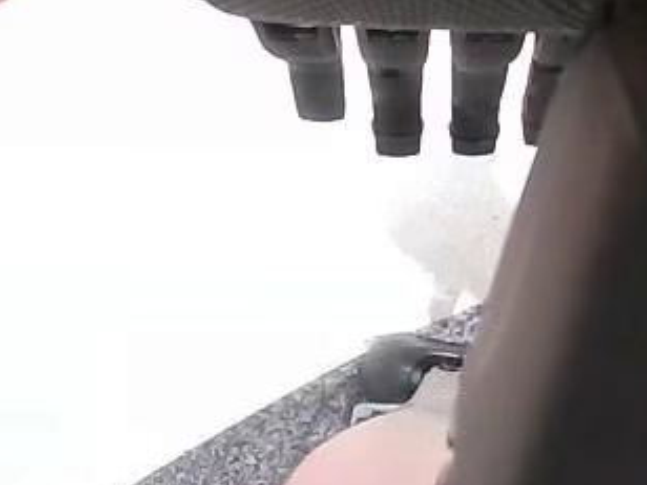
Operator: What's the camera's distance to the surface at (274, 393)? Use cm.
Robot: 53.9 cm
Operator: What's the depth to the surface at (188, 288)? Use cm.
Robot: 56.7 cm
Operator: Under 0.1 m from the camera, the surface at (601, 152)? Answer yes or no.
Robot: yes
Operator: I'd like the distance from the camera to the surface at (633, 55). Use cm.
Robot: 6.0 cm
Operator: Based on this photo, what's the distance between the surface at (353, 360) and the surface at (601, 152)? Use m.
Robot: 0.479 m
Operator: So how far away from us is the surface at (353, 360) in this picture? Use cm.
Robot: 53.1 cm
